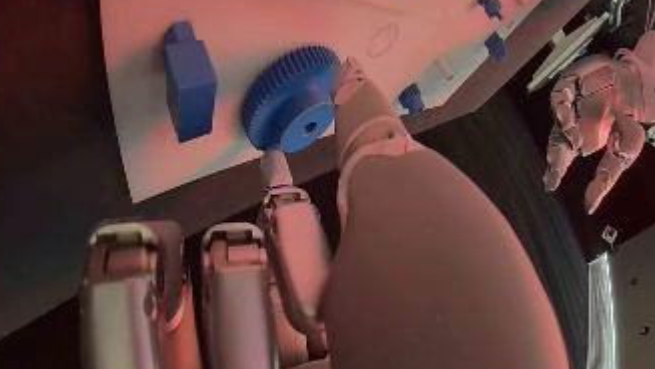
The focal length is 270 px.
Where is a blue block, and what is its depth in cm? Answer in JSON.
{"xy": [187, 79], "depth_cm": 6.4}
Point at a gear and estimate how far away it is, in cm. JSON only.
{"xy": [291, 99], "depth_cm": 12.4}
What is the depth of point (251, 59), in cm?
10.3
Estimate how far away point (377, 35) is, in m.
0.144
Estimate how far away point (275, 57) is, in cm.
11.1
